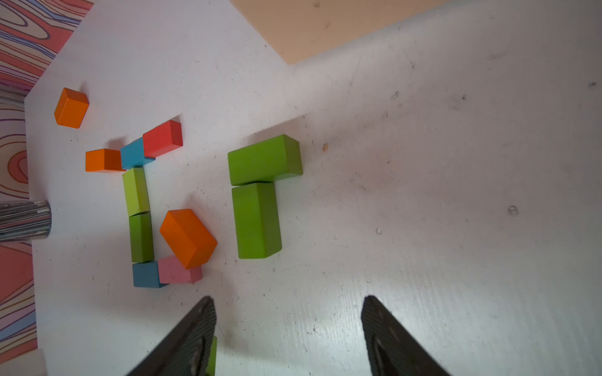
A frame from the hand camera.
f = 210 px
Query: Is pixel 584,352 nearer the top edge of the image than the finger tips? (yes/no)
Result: No.
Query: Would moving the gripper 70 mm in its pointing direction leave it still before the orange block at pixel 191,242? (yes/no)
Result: yes
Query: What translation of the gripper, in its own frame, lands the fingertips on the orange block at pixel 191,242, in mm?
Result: The hand-frame displacement from the fingertips to the orange block at pixel 191,242 is 105 mm to the left, 58 mm down and 110 mm forward.
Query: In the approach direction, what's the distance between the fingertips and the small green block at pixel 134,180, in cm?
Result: 20.5 cm forward.
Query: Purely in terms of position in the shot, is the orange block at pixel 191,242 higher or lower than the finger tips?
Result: The orange block at pixel 191,242 is higher in the shot.
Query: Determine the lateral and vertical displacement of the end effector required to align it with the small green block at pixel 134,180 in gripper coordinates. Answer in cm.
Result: Move 22.2 cm to the left and 3.7 cm down.
